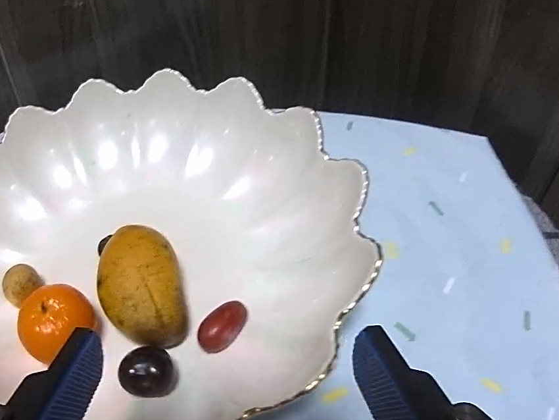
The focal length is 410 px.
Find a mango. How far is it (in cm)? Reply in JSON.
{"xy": [139, 272], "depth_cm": 21.4}
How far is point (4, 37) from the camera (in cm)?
36.0
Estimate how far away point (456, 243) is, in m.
0.262
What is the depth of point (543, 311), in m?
0.212
